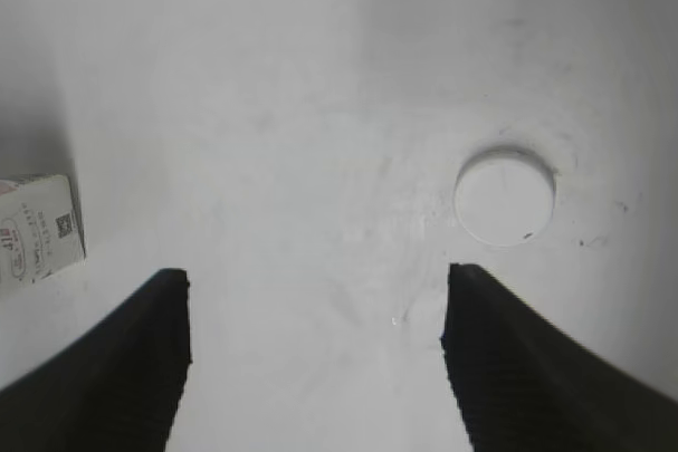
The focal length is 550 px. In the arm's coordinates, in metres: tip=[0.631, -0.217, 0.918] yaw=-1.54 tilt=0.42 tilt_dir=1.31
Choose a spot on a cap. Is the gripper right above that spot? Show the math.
Cap: pixel (505, 201)
Going straight down, the gripper lands at: (435, 160)
Error right in the picture ~ 0.032 m
Error up in the picture ~ -0.014 m
Picture right, in the arm's axes = (cos(yaw), sin(yaw)) = (cos(-1.54), sin(-1.54)) = (0.031, -1.000)
Picture up, in the arm's axes = (-sin(yaw), cos(yaw)) = (1.000, 0.031)
Move = error right * picture right + error up * picture up = 0.032 * (0.031, -1.000) + (-0.014) * (1.000, 0.031) = (-0.013, -0.032) m
Target = tip + move = (0.631, -0.217) + (-0.013, -0.032) = (0.618, -0.249) m
Length of the move = sqrt((-0.013)**2 + (-0.032)**2) = 0.035 m
Lined up (within 0.02 m)? 0.035 >= 0.02, so no
